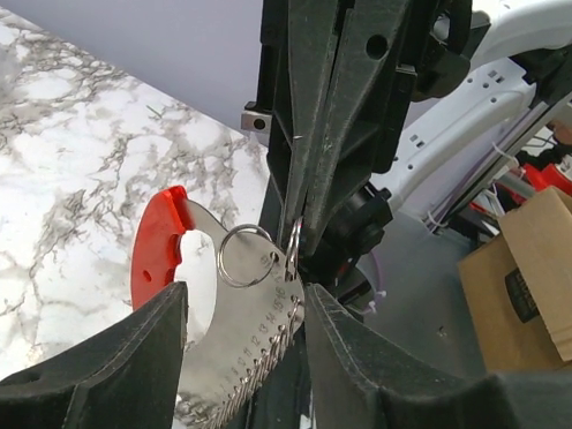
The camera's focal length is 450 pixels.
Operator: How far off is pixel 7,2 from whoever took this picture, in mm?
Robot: 717
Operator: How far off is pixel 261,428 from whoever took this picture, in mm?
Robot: 400
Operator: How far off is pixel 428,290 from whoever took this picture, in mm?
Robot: 703
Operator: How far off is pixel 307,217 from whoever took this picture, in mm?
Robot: 159
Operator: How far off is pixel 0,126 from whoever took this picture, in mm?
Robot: 500
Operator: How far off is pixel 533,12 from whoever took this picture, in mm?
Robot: 373
